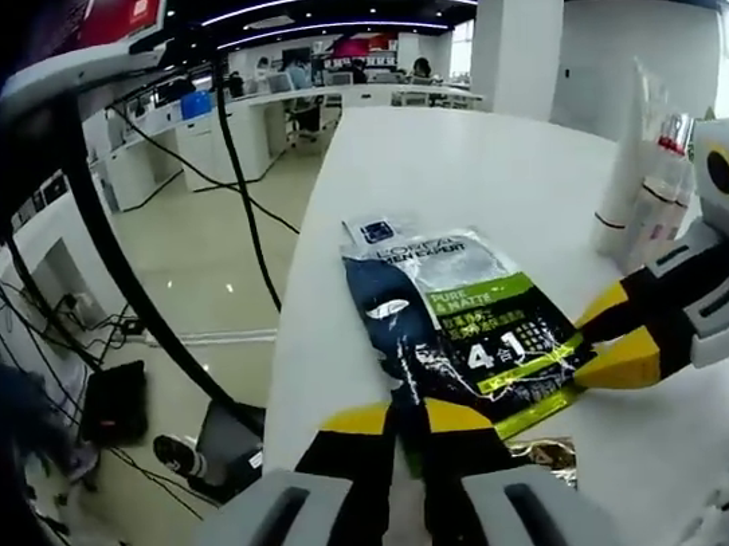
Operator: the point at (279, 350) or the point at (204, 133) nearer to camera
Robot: point at (279, 350)
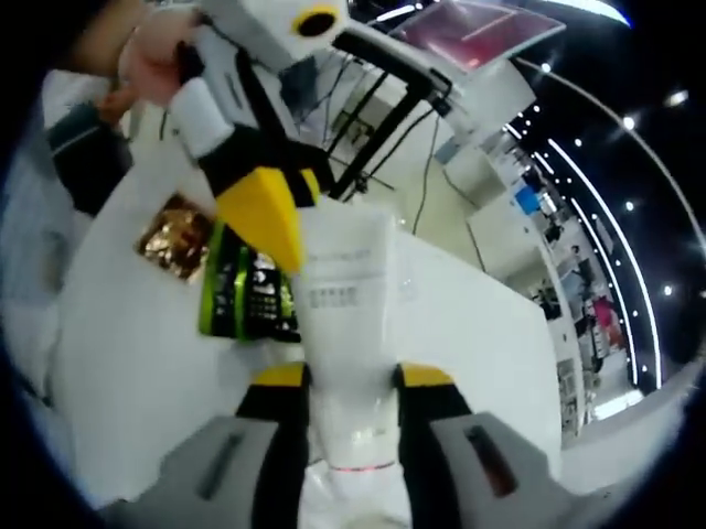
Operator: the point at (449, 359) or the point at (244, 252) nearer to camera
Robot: point at (244, 252)
